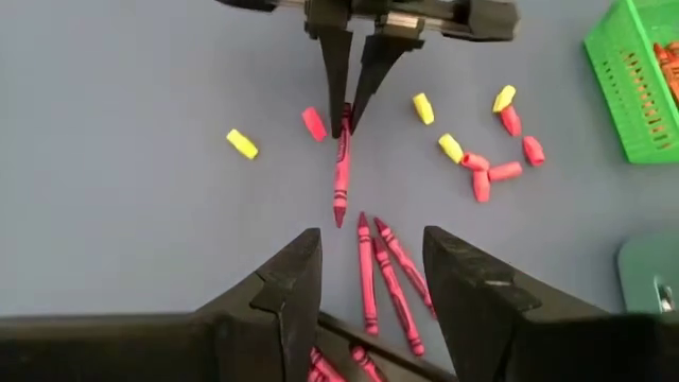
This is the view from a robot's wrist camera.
Input: If I poke the green basket at pixel (642, 126) on its right side, will it slide toward the centre of the photo?
Options: no | yes
Output: yes
Input: In a left-right mirrored copy of this photo, which side shows the green basket at pixel (642, 126), right or left?
Options: right | left
Output: left
